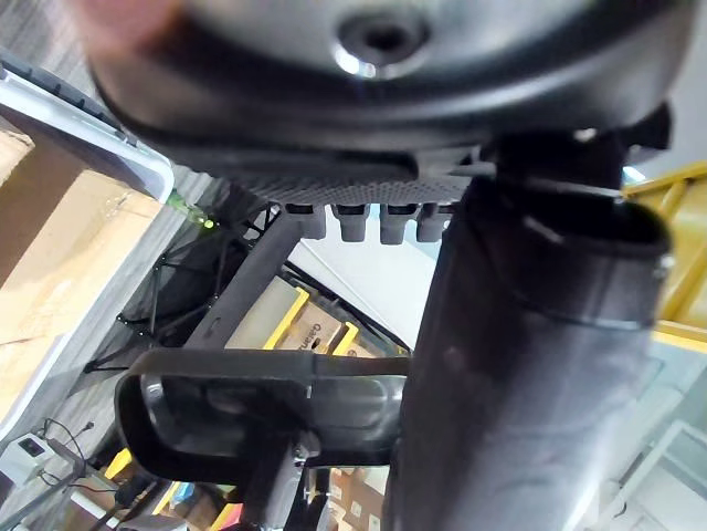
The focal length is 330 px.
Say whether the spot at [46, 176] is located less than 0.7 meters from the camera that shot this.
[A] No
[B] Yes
B
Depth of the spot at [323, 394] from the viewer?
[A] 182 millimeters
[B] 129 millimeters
B
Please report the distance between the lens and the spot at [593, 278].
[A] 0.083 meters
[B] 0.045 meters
B
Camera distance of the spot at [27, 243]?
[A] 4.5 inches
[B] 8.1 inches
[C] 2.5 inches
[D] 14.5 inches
D
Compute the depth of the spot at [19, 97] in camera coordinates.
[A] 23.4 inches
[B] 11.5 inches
B
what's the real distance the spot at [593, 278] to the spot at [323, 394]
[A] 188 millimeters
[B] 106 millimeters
B
